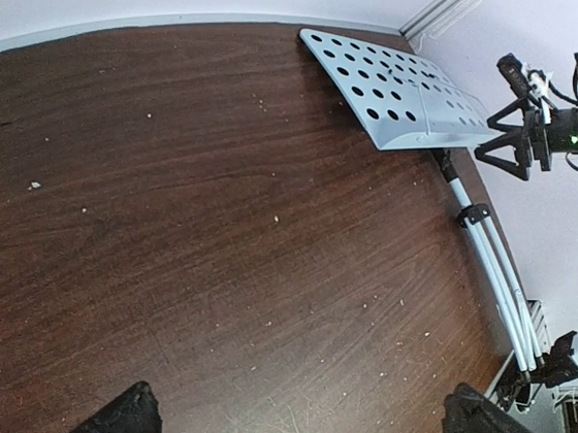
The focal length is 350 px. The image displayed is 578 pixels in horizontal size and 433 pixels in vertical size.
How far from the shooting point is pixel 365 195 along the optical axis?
0.462 meters

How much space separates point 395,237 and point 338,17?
425 millimetres

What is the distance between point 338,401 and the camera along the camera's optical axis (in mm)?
348

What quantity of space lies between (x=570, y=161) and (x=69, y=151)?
0.830m

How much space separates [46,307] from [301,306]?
0.253m

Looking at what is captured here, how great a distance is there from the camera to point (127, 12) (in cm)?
35.9

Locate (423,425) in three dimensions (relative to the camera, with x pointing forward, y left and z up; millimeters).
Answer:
(396, -185, -288)

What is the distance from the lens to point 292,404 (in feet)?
1.056

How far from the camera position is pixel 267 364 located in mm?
324

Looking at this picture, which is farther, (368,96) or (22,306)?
(368,96)

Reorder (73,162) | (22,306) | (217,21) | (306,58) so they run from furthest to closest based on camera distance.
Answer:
(306,58), (217,21), (73,162), (22,306)

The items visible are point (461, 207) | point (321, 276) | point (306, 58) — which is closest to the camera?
point (321, 276)

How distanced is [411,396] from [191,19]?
0.593m

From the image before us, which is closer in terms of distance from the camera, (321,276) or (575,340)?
(321,276)

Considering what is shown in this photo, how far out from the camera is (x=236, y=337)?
318mm

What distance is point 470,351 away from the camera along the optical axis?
19.20 inches

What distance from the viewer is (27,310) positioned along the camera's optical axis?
9.05 inches

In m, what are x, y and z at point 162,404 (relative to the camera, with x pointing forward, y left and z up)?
(0.263, 0.113, -0.165)

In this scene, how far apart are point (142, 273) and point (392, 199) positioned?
0.353m

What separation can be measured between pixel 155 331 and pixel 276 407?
142 mm

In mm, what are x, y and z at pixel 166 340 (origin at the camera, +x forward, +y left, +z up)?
(285, 110, -110)

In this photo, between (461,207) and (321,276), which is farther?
(461,207)

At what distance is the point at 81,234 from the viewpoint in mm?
274
